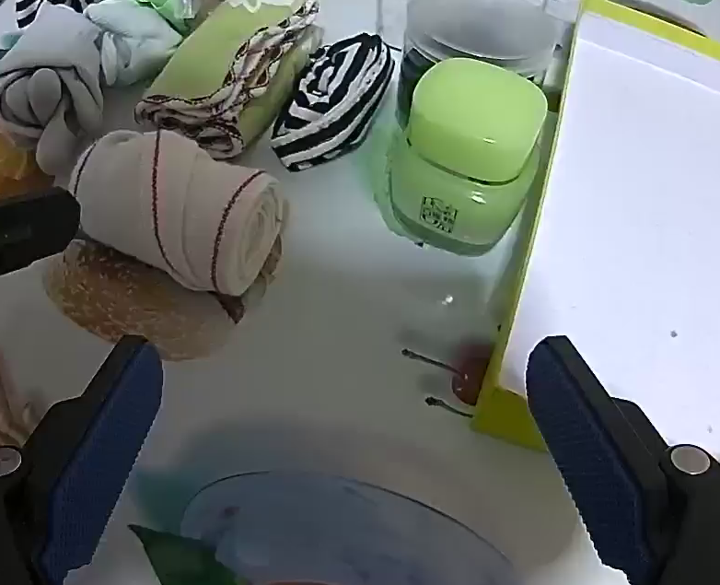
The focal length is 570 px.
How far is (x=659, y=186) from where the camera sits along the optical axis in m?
0.251

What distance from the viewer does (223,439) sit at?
177 mm

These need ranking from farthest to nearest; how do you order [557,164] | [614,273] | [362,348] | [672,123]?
[672,123], [557,164], [614,273], [362,348]

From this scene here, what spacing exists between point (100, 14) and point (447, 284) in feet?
0.679

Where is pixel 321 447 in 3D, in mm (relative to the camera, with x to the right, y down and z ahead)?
(-12, 50, 179)

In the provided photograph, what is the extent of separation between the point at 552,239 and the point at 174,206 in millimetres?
151

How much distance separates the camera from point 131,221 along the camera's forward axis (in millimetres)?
183

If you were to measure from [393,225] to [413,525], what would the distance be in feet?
0.392

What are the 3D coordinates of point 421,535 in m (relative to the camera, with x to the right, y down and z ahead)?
(0.019, 0.076, 0.164)

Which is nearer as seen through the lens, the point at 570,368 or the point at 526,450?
the point at 570,368

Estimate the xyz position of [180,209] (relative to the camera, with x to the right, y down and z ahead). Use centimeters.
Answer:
(-5.8, -2.6, 17.7)

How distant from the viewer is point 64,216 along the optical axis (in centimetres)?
13.9

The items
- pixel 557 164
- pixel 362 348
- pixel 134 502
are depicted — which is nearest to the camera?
pixel 134 502

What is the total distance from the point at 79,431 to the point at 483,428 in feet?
0.431

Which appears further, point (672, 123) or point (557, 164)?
point (672, 123)

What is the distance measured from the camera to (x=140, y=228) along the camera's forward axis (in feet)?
0.597

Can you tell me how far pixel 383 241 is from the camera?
0.226 m

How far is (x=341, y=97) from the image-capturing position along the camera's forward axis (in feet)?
0.765

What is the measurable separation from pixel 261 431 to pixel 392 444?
42mm

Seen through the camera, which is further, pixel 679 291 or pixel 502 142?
pixel 679 291

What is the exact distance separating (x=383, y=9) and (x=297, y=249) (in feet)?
0.497

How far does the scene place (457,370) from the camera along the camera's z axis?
197 millimetres

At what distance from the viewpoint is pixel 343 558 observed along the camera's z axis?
15.8 centimetres
